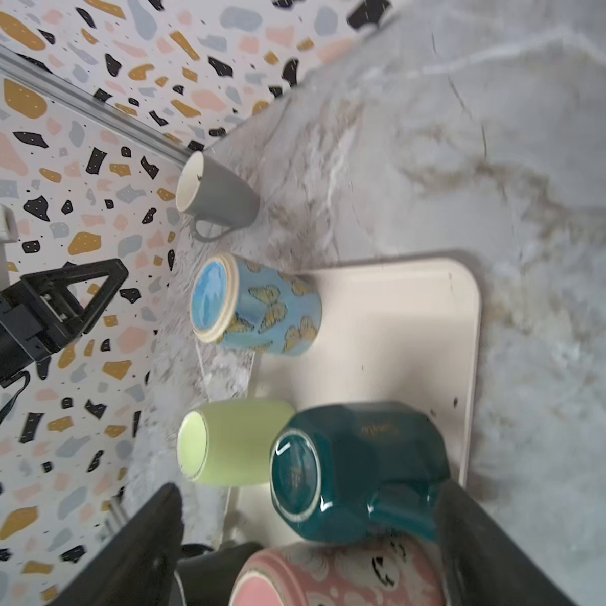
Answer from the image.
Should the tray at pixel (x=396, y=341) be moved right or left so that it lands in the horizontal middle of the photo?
left
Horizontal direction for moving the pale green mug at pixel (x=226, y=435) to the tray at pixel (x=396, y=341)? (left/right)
right
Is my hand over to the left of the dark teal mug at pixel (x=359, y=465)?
yes
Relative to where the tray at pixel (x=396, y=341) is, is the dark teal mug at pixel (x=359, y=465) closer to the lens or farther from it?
closer
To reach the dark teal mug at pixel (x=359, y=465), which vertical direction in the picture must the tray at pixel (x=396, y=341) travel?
down
